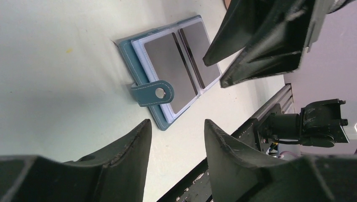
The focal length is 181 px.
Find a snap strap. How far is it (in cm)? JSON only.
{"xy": [153, 94], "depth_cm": 16.2}
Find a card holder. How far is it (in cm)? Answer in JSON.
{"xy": [127, 55], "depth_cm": 17.5}
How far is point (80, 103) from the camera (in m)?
0.147
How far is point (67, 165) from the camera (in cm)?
4.1
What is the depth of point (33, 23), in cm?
12.9
